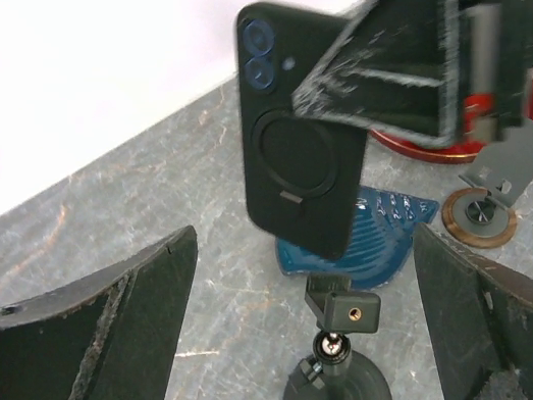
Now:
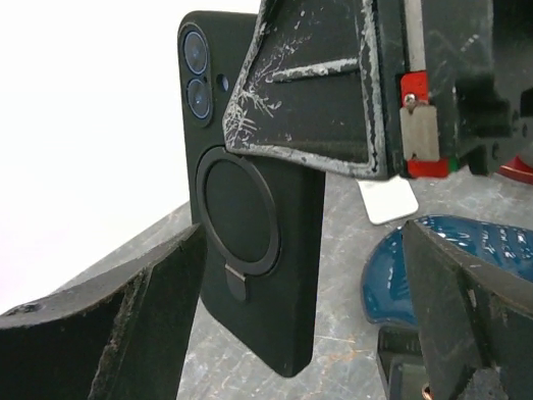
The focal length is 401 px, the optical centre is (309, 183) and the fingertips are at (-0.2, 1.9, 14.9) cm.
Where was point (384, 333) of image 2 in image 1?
[312, 278]
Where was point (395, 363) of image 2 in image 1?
[330, 296]
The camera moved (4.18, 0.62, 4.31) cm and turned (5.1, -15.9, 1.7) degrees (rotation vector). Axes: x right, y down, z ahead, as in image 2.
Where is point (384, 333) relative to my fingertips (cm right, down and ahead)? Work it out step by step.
Match in image 1: (312, 278)
Lens distortion: small
Corrected for the turn = (312, 278) rotated by (-5.1, 15.9, -1.7) degrees = (432, 320)
Parallax in x = 432 - 384 = 48 px
Pixels from centre = 432 - 309 = 123 px
Depth = (focal length * move right - pixels from centre * move ahead) / parallax = (401 * 4.18 - 123 * 4.31) / 48 = (1676.18 - 530.13) / 48 = 1146.05 / 48 = 23.9 cm
Right of the camera = (x - centre x) * depth / focal length = (384 - 309) * 23.9 / 401 = 4.5 cm
Down from the camera = (y - centre y) * depth / focal length = (333 - 183) * 23.9 / 401 = 8.9 cm
Offset = (right, down, depth) - fingertips = (4.5, 8.9, 23.9) - (-0.2, 1.9, 14.9) = (4.7, 7.0, 9.0) cm
Would closing now pinch that exact spot? no
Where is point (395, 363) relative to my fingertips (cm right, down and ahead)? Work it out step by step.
Match in image 1: (330, 296)
Lens distortion: small
Corrected for the turn = (330, 296) rotated by (-5.1, 15.9, -1.7) degrees = (453, 341)
Parallax in x = 453 - 395 = 58 px
Pixels from centre = 453 - 309 = 144 px
Depth = (focal length * move right - pixels from centre * move ahead) / parallax = (401 * 4.18 - 144 * 4.31) / 58 = (1676.18 - 620.64) / 58 = 1055.54 / 58 = 18.2 cm
Right of the camera = (x - centre x) * depth / focal length = (395 - 309) * 18.2 / 401 = 3.9 cm
Down from the camera = (y - centre y) * depth / focal length = (363 - 183) * 18.2 / 401 = 8.2 cm
Offset = (right, down, depth) - fingertips = (3.9, 8.2, 18.2) - (-0.2, 1.9, 14.9) = (4.1, 6.3, 3.3) cm
Would closing now pinch that exact spot? no
